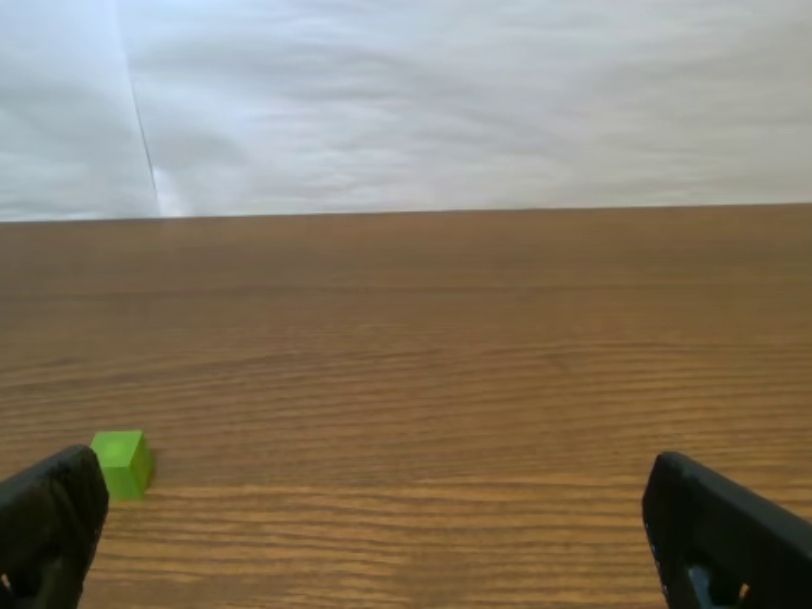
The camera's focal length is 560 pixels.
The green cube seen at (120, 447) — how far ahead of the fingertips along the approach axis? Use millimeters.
Roughly 156mm.
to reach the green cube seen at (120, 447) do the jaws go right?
no
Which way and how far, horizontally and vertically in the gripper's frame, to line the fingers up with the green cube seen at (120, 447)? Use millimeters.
141mm left / 137mm down.
